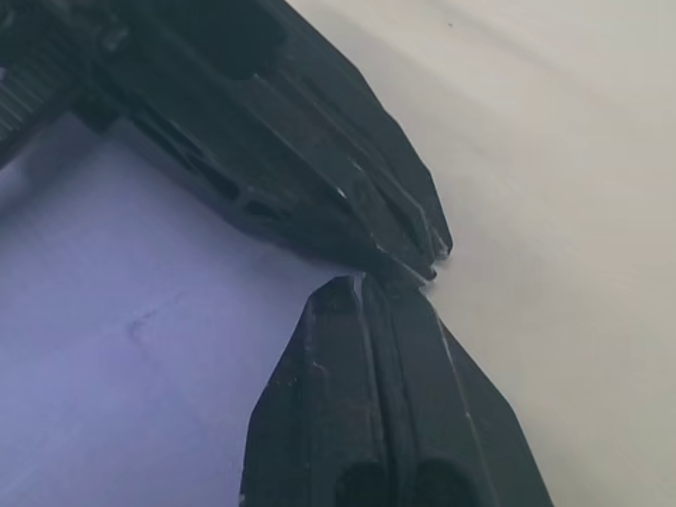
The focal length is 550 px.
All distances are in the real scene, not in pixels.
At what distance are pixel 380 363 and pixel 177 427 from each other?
0.04 m

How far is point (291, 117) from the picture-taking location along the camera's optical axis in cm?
9.1

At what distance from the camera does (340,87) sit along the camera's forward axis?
98 mm

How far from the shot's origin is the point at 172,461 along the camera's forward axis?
0.09 metres

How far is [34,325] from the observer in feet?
0.31

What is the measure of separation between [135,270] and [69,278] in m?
0.01

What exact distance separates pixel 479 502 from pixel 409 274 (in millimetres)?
48

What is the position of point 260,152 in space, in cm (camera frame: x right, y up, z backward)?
(-1.3, 1.7, -9.1)

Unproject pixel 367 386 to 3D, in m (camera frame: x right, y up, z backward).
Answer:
(0.003, -0.016, -0.065)

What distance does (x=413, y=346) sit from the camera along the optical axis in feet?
0.23

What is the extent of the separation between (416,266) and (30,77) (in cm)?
7.8

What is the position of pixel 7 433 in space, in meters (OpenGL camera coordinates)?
(-0.052, -0.028, -0.084)

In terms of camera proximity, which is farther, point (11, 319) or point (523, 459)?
point (11, 319)

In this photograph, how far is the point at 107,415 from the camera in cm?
8.8

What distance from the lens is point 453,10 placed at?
0.15 meters

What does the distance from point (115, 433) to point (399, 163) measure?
0.07 m

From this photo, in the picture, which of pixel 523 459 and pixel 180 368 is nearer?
pixel 523 459

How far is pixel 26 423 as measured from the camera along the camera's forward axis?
8.6 cm

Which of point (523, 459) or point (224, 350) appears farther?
point (224, 350)

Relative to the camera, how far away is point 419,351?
0.07 meters

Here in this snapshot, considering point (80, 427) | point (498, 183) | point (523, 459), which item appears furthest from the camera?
point (498, 183)

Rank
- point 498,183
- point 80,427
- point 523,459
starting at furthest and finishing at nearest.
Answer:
point 498,183
point 80,427
point 523,459

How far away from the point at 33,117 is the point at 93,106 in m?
0.01
